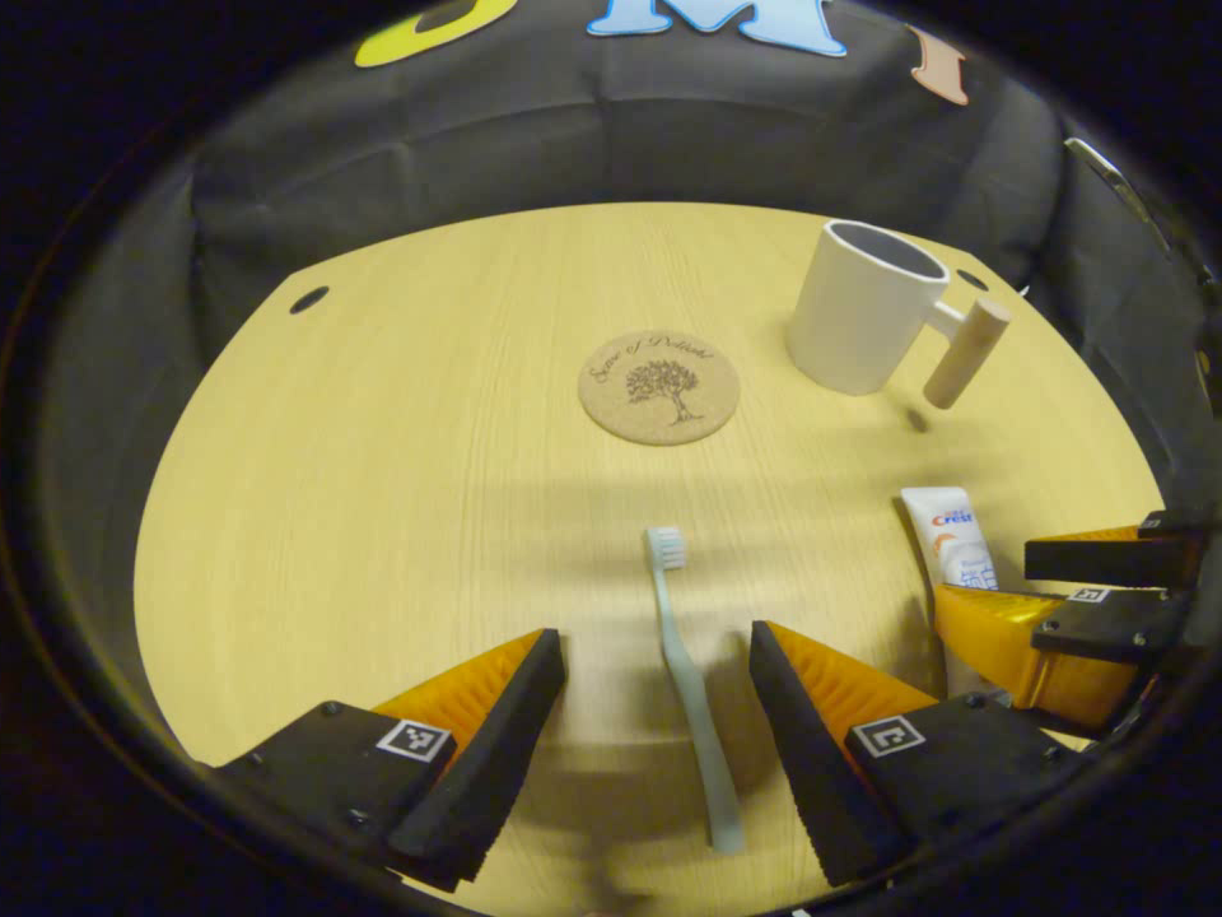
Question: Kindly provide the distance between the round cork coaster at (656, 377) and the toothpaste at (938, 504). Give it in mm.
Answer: Approx. 155 millimetres.

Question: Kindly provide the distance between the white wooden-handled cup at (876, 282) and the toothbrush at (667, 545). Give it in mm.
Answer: Approx. 158 millimetres.

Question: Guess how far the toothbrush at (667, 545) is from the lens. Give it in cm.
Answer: Approx. 15.5 centimetres.

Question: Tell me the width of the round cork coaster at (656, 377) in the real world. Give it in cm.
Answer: Approx. 8.0 centimetres.

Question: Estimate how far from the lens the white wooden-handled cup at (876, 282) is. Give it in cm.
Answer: Approx. 14.3 centimetres.

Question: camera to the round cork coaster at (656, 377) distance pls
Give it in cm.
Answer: Approx. 19.8 centimetres.

